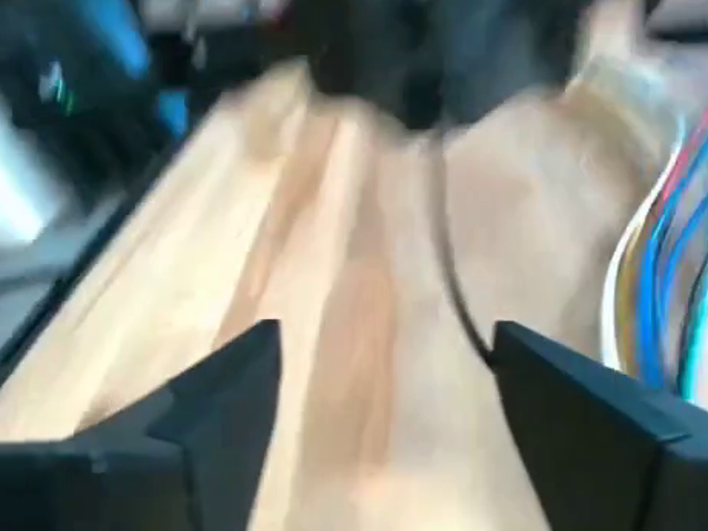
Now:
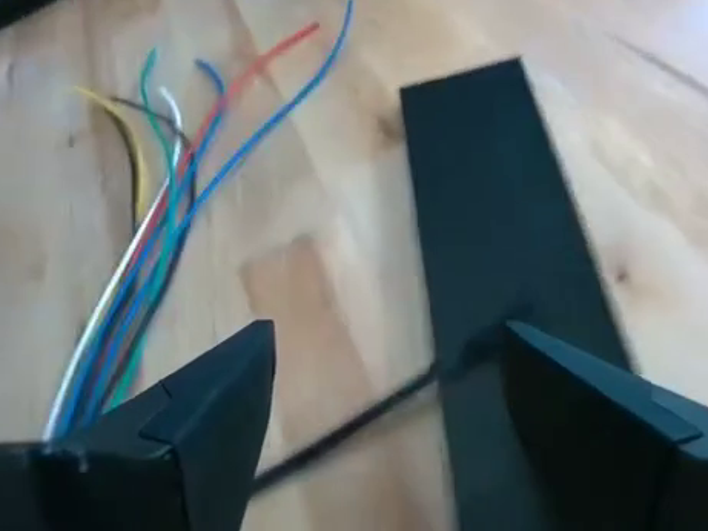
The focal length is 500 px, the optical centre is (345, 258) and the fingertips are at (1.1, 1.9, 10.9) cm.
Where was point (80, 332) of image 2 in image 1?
[607, 242]
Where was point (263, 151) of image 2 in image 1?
out of view
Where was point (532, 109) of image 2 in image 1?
out of view
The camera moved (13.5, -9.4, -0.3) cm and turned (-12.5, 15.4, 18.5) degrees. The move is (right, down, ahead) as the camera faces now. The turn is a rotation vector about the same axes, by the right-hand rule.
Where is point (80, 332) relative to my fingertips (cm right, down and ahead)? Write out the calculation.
In image 1: (607, 242)
Lens distortion: small
Without the rotation = (607, 242) rotated by (12.5, -15.4, -18.5) degrees = (429, 79)
Disparity in x = 429 - 80 = 349 px
Pixels from centre = 429 - 345 = 84 px
Depth = (focal length · move right - pixels from centre · move ahead) / disparity = (500 · 13.5 - 84 · (-0.3)) / 349 = (6750 - (-25.2)) / 349 = 6775.2 / 349 = 19.4 cm
Right of the camera = (x - centre x) · depth / focal length = (80 - 345) · 19.4 / 500 = -10.3 cm
Down from the camera = (y - centre y) · depth / focal length = (332 - 258) · 19.4 / 500 = 2.9 cm
From the fingertips = (right, down, depth) - fingertips = (-10.3, 2.9, 19.4) - (1.1, 1.9, 10.9) = (-11.4, 1.0, 8.5) cm
Between the fingers? no
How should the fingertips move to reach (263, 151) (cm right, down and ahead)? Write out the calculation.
In image 1: out of view, so can't triangulate
Depth ≈ 22.6 cm
Right of the camera = (x - centre x) · depth / focal length = (263 - 345) · 22.6 / 500 = -3.7 cm
Down from the camera = (y - centre y) · depth / focal length = (151 - 258) · 22.6 / 500 = -4.8 cm
From the fingertips = (right, down, depth) - fingertips = (-3.7, -4.8, 22.6) - (1.1, 1.9, 10.9) = (-4.8, -6.7, 11.7) cm
Between the fingers? no
